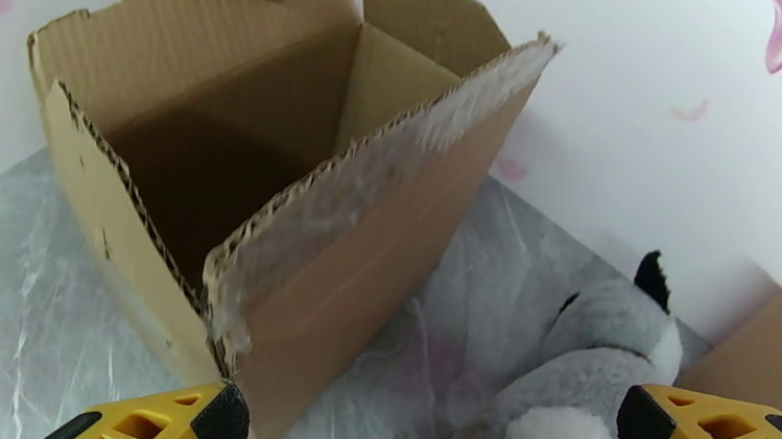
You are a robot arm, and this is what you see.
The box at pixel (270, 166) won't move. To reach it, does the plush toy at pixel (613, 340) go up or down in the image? up
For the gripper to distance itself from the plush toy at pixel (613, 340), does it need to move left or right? left
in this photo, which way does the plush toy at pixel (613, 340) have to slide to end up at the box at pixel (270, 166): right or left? left
